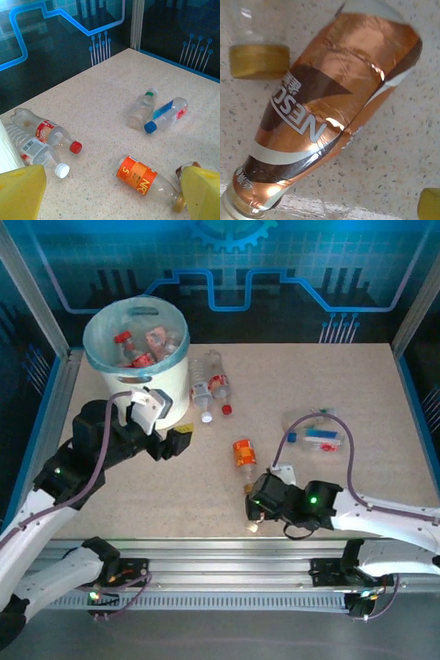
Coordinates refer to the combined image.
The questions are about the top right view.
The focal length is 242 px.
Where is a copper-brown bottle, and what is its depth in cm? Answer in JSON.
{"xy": [325, 104], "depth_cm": 12.0}
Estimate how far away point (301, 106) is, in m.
0.123
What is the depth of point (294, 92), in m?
0.125
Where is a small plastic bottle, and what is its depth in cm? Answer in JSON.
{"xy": [307, 129], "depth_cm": 12.4}
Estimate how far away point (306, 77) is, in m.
0.123
